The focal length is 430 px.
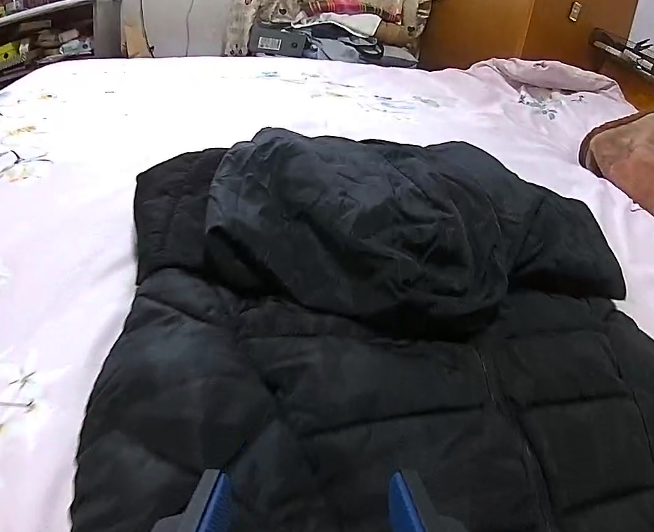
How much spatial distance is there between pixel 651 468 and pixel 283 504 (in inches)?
10.06

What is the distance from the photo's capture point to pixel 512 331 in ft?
1.030

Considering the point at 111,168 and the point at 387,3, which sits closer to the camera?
the point at 111,168

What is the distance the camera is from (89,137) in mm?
527

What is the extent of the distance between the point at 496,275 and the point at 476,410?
0.123m

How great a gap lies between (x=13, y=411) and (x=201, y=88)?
2.405 ft

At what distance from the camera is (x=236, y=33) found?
65.33 inches

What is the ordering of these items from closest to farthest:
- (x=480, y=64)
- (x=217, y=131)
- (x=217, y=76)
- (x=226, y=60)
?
(x=217, y=131)
(x=217, y=76)
(x=226, y=60)
(x=480, y=64)

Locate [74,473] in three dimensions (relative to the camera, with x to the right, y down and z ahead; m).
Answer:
(-0.135, 0.103, 0.182)

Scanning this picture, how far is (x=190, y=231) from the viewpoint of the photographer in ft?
0.992

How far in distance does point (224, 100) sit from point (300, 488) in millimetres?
704

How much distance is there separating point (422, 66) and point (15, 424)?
6.937 feet

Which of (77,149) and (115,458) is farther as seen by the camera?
(77,149)

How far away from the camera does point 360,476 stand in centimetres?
18.5

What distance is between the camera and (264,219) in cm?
31.3

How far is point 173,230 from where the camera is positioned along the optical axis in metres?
0.301

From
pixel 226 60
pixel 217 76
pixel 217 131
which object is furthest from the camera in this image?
pixel 226 60

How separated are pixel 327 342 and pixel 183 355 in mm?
85

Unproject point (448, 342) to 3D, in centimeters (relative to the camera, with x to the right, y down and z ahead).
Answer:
(8.4, 5.0, 28.8)

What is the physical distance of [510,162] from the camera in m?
0.721

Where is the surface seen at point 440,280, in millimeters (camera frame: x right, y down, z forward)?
(77, 8, 292)

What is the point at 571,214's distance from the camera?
0.449 meters

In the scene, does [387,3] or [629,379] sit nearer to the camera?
[629,379]
